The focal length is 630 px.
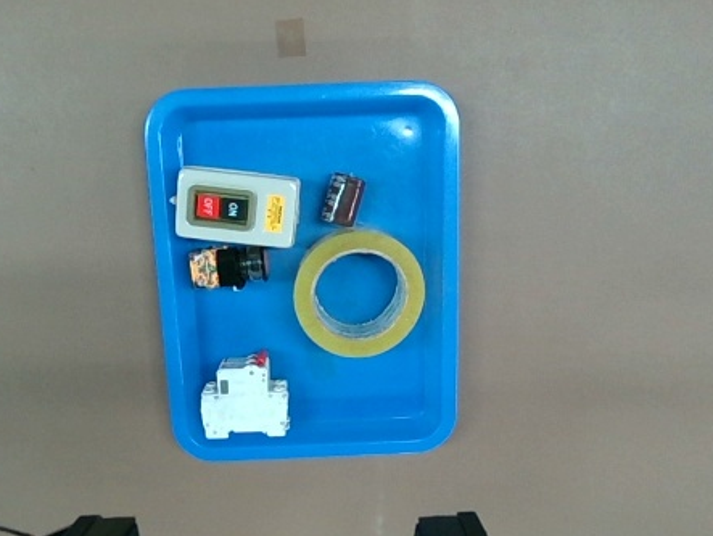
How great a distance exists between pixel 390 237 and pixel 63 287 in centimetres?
30.2

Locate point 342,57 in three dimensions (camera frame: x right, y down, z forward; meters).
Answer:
(-0.013, -0.179, 0.546)

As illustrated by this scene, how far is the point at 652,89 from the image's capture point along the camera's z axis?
57.2 centimetres

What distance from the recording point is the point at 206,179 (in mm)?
502

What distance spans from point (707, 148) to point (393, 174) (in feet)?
0.928

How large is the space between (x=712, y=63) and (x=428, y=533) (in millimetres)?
564

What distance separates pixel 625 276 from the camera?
0.599 meters

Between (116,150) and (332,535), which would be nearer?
(116,150)

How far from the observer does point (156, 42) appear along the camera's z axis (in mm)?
531

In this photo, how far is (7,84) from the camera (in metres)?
0.526

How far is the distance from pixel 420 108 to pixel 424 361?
23.0cm

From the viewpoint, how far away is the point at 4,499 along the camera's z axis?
586mm

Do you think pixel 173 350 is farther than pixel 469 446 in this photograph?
No

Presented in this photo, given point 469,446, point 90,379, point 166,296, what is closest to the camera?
point 166,296

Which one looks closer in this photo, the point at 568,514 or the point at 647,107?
the point at 647,107

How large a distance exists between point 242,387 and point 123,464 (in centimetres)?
16.0

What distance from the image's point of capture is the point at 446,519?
162 mm

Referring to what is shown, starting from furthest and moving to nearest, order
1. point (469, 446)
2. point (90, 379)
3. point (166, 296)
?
point (469, 446) → point (90, 379) → point (166, 296)

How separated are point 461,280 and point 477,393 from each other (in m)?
0.114

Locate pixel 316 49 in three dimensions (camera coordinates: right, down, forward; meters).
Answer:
(-0.035, -0.186, 0.543)

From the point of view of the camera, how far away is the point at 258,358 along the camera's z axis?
1.866 ft

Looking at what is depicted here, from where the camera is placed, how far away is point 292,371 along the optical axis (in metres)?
0.590

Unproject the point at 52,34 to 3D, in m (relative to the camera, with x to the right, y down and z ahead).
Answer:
(-0.257, -0.197, 0.523)
